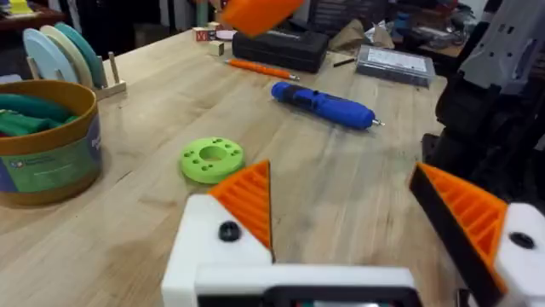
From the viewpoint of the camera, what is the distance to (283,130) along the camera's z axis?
0.541 meters

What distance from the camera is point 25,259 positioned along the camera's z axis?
29.8cm

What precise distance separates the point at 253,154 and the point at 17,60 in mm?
1705

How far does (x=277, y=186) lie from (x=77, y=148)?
0.787 feet

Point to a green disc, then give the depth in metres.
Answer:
(211, 160), 0.444 metres

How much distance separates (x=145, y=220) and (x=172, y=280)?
267 mm

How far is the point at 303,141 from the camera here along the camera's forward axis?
20.44 inches

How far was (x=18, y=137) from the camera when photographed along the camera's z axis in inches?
11.41

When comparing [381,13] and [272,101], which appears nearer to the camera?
[272,101]

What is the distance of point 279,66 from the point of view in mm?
792

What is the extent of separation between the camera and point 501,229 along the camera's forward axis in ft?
0.479

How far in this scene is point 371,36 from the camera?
1110mm

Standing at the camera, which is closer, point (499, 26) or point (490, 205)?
point (490, 205)

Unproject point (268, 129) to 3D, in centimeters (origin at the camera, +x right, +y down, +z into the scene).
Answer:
(-0.3, -4.8, 53.8)

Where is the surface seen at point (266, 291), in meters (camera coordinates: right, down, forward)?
(-0.001, 0.042, 0.096)

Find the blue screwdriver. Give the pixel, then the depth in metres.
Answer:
(324,103), 0.568 metres

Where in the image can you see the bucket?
(51,145)

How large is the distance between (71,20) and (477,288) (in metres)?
2.982

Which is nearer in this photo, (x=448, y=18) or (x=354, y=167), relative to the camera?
(x=354, y=167)

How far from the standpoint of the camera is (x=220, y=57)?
0.801 meters
